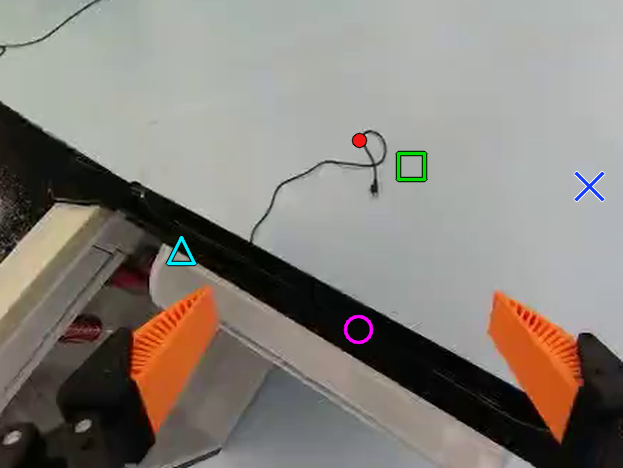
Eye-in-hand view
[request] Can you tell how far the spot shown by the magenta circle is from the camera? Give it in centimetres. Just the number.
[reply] 27.9
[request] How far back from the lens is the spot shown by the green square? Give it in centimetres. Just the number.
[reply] 120.9
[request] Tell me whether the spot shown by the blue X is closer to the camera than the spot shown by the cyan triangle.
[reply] No
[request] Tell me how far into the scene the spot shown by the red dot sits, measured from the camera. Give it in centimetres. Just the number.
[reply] 130.9
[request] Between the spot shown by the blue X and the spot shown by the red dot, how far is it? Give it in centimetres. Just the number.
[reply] 81.7
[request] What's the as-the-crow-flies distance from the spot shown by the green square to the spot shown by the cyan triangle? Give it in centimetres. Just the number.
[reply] 101.3
